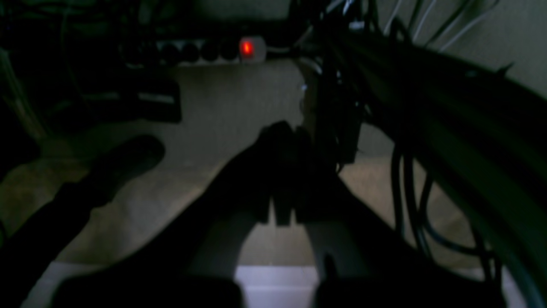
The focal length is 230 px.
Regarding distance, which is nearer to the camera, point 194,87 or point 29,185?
point 194,87

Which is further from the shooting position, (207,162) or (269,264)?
(269,264)

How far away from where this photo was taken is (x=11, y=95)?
635 millimetres

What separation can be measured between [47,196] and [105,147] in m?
0.397

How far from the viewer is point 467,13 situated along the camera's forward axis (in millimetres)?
553

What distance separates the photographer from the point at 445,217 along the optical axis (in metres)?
0.925

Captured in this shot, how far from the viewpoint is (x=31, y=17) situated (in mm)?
528

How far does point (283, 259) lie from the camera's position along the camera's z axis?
1055 mm

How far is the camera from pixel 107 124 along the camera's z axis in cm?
70.6

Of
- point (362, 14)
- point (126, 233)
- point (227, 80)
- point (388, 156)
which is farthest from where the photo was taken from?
point (126, 233)

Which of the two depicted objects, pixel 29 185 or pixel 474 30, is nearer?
pixel 474 30

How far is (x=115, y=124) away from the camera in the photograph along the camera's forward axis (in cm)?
70.9

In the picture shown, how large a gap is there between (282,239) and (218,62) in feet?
2.467

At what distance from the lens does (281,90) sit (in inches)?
25.49

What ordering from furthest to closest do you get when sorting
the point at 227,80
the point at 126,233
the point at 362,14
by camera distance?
the point at 126,233
the point at 227,80
the point at 362,14

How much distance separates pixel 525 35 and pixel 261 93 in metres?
0.697

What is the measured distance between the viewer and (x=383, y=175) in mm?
825

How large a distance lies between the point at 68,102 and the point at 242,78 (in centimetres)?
49.2

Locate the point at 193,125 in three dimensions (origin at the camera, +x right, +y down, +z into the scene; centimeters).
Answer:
(-25.9, -9.3, 71.4)

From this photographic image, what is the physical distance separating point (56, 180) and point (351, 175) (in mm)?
1074

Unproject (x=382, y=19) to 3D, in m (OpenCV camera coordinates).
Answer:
(0.252, -0.330, 0.556)

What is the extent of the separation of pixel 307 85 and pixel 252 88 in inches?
5.96

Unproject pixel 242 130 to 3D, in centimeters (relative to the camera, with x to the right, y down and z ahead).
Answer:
(-11.2, -8.0, 72.2)
